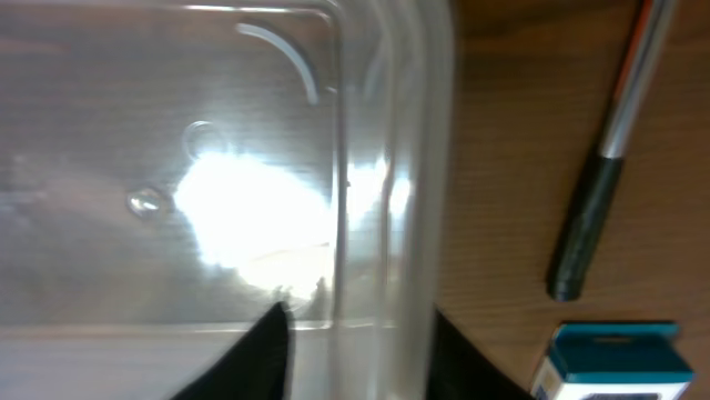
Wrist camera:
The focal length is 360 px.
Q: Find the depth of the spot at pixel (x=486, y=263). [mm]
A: 187 mm.
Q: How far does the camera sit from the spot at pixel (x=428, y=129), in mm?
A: 153 mm from the camera.
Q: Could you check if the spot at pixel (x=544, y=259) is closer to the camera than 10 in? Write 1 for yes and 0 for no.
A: 1
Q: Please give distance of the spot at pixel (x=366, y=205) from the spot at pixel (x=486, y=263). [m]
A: 0.073 m or so.
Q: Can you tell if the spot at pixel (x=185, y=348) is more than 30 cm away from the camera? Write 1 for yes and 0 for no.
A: 0
